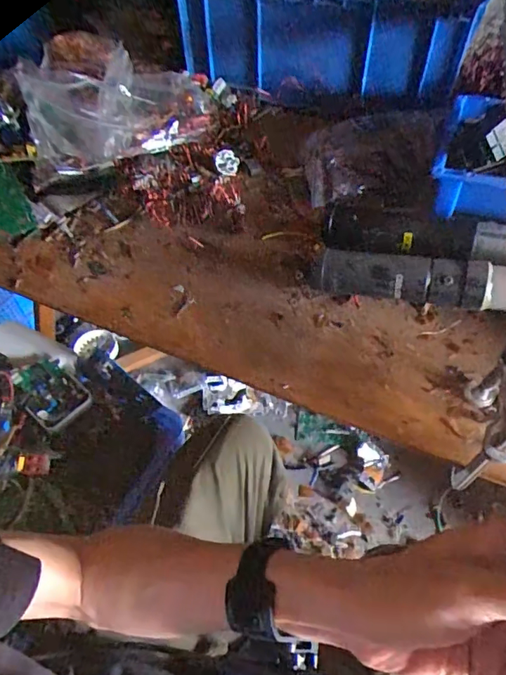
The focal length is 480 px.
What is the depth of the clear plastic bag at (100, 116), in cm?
74.1
